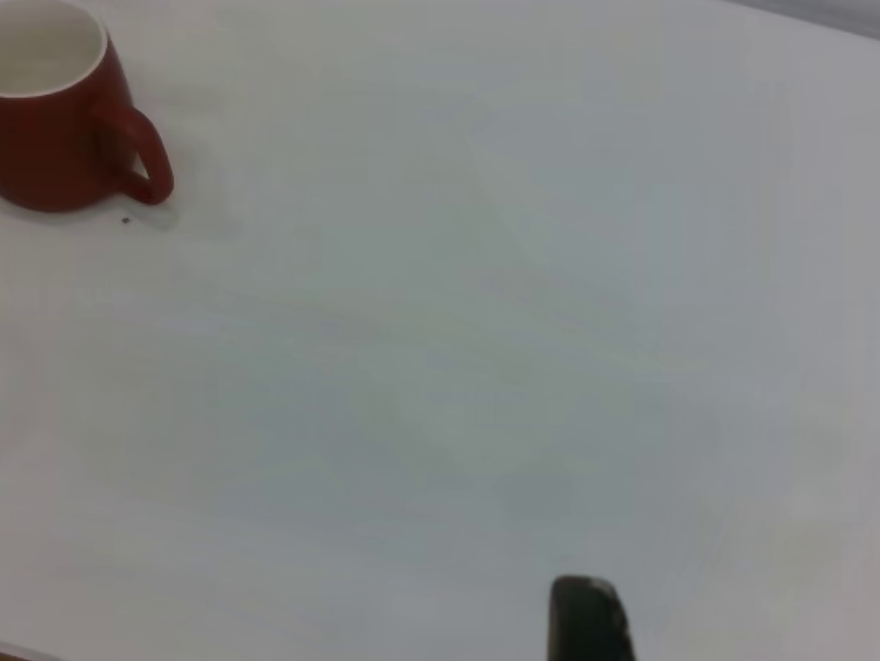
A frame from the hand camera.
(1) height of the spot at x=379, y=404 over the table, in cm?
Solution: 0.0 centimetres
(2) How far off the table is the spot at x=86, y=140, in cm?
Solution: 5.4 centimetres
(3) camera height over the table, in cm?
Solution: 45.9 centimetres
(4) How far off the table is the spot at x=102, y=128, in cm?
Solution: 6.1 centimetres
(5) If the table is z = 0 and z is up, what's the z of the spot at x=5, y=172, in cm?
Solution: 3.6 centimetres
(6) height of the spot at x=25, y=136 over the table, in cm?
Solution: 6.5 centimetres
